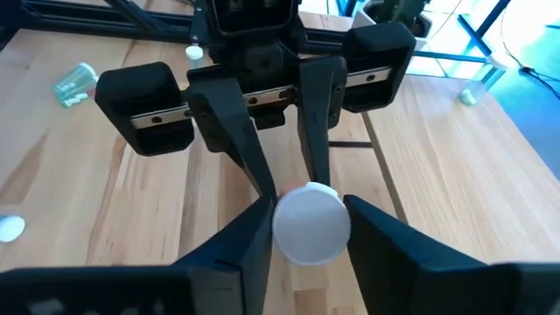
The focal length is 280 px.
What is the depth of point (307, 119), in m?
0.158
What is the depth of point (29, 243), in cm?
30.8
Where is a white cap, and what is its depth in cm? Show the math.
Location: (311, 217)
Opposite edges: (293, 190), (329, 262)
Size in pixels = √((329 − 293)² + (262 − 190)²) = 80 px
Actual size ≈ 2.7 cm
Depth = focal length × actual size ÷ size in pixels = 280 × 2.7 ÷ 80 = 9.4 cm
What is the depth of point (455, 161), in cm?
28.9
